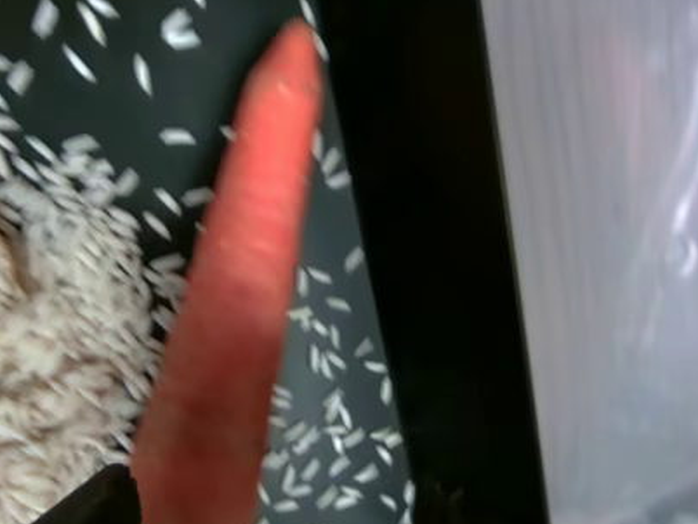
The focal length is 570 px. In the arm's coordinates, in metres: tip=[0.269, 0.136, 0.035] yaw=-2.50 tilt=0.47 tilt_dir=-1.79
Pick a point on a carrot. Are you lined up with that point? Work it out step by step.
Carrot: pixel (204, 425)
Going straight down, the gripper lands at: (240, 451)
Gap right in the image ≈ -0.007 m
Gap up in the image ≈ 0.006 m
Image right, in the arm's axes = (cos(yaw), sin(yaw)) = (cos(-2.50), sin(-2.50)) = (-0.801, -0.598)
Image up, in the arm's axes = (-sin(yaw), cos(yaw)) = (0.598, -0.801)
Move = gap right × image right + gap up × image up = -0.007 × (-0.801, -0.598) + 0.006 × (0.598, -0.801) = (0.009, -0.001) m
New position = tip + move = (0.269, 0.136) + (0.009, -0.001) = (0.278, 0.135) m
Distance to move = √(0.009² + (-0.001)²) = 0.009 m
Lined up (within 0.02 m)? 0.009 < 0.02, so yes
